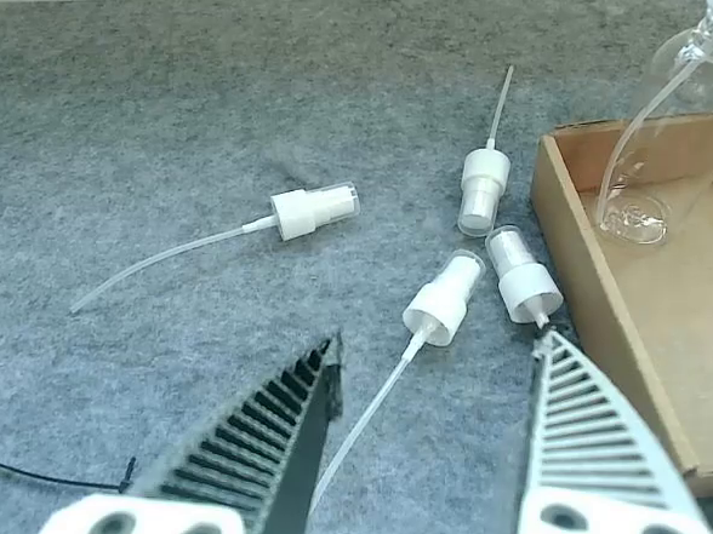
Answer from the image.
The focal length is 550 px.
Input: Does the camera see pixel x=415, y=90 at a greater distance than pixel x=423, y=517? Yes or no?
Output: yes
Input: Where along the depth axis is pixel x=5, y=316, counting from the camera? I need it in cm. No need to be exact.
Output: 26cm
Input: How far is pixel x=146, y=460 from me, looking through this camera? I need it in cm. No need to be exact.
Output: 22cm
Input: Give an estimate of the distance between pixel x=5, y=316 and pixel x=170, y=379. I need it in cm. No need to be exact.
Output: 9cm
Input: Along the viewing direction, how far away is pixel x=170, y=379? I need it in cm. No need to be exact.
Output: 24cm
